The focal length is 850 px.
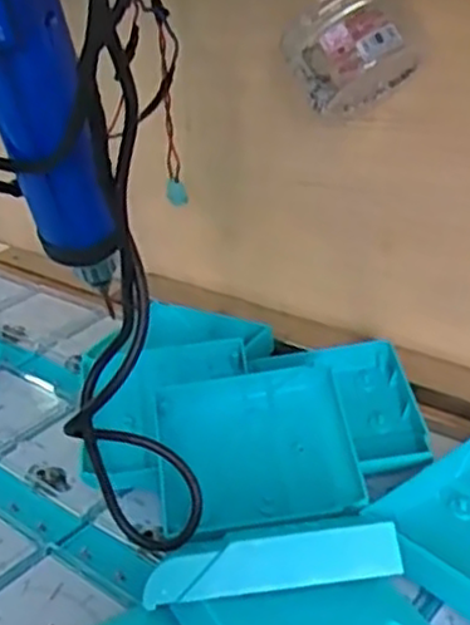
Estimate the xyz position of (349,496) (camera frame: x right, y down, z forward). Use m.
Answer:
(0.064, 0.102, 0.480)

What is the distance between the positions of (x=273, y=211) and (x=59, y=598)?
35.6 cm

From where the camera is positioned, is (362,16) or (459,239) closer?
(362,16)

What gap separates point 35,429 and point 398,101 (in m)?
0.351

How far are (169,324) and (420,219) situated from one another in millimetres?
222

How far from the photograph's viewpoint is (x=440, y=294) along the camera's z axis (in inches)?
24.28

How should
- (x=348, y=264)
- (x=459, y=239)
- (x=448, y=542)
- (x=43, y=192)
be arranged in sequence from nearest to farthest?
1. (x=43, y=192)
2. (x=448, y=542)
3. (x=459, y=239)
4. (x=348, y=264)

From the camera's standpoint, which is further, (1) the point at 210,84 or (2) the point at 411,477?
(1) the point at 210,84

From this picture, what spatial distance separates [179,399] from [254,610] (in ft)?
0.618

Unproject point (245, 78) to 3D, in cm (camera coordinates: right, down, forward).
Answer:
(0.8, -18.7, 67.5)

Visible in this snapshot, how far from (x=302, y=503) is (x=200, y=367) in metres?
0.146

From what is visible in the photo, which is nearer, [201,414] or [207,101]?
[201,414]

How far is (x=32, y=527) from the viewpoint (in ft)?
1.737

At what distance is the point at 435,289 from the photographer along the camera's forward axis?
2.027 ft

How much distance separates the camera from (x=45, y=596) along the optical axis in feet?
1.554

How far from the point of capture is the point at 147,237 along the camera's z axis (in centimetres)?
78.5

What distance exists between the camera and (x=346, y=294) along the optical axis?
0.667 meters

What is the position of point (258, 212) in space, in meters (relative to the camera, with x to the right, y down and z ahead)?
(0.019, -0.083, 0.708)

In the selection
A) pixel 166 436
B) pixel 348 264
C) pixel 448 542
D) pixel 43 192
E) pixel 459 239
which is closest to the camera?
pixel 43 192

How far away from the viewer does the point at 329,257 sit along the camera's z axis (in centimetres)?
67.1

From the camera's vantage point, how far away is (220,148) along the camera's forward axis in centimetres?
71.1

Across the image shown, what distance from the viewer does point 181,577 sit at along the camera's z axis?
375 mm

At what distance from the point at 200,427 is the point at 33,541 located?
0.404 feet
